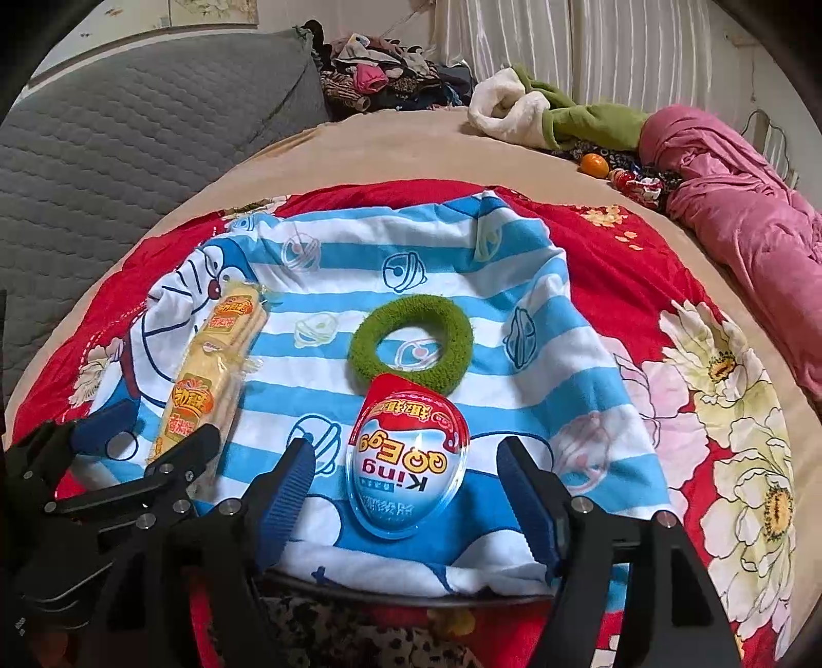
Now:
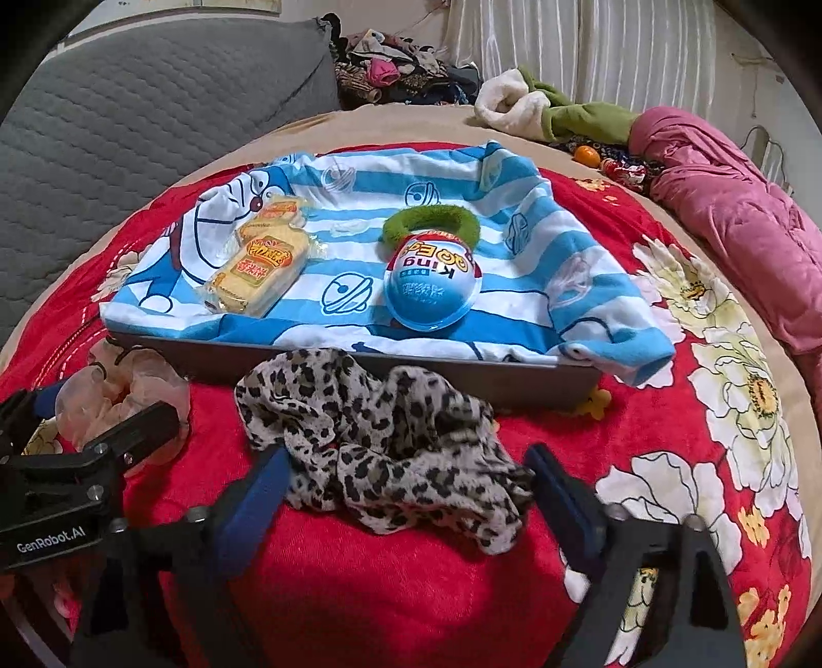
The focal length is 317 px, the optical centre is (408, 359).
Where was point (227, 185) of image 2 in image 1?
[178, 273]
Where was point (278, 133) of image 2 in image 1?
[259, 158]
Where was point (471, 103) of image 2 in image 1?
[465, 105]
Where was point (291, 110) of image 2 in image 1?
[275, 127]
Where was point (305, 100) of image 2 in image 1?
[290, 115]
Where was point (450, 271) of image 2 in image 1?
[421, 481]
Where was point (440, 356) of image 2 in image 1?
[407, 595]
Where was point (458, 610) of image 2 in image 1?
out of view
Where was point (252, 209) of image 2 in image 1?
[211, 296]
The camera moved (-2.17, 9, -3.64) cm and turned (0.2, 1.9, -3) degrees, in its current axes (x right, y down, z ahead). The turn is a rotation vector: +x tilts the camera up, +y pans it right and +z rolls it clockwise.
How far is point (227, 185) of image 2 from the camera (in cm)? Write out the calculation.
Match in image 1: (178, 273)
Lens distortion: too large to triangulate
Estimated depth: about 24.3 cm
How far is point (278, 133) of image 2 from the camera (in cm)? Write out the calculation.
Match in image 1: (259, 158)
Lens distortion: too large to triangulate
Estimated depth: about 71.7 cm
